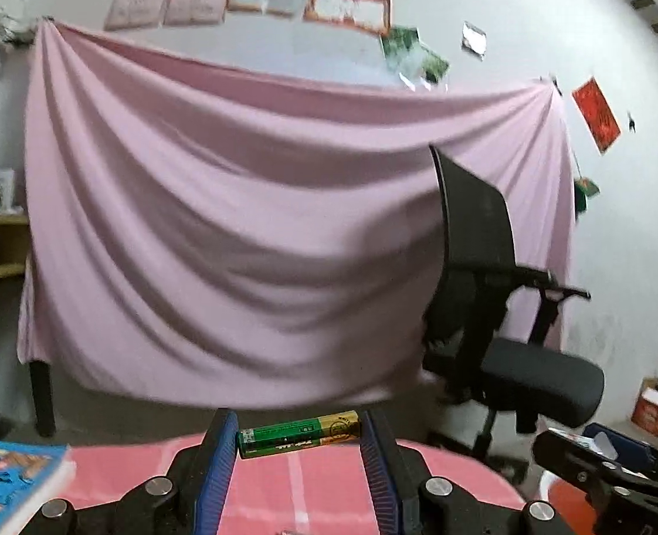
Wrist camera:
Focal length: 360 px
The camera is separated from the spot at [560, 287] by 36.4 inches.
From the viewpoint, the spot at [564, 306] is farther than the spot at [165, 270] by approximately 10.2 inches.
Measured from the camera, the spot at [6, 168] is 28.3 inches away.
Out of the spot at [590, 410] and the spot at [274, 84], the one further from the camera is the spot at [274, 84].
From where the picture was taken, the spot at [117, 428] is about 34.9 inches away.
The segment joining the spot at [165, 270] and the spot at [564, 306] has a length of 51.4 inches.
